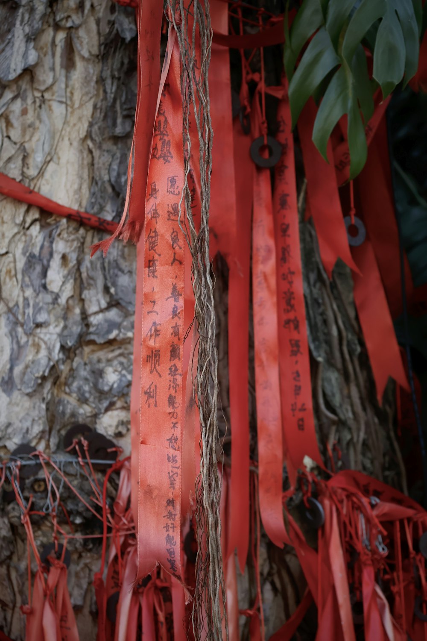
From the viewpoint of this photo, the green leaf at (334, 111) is ninety-seven centimetres away.
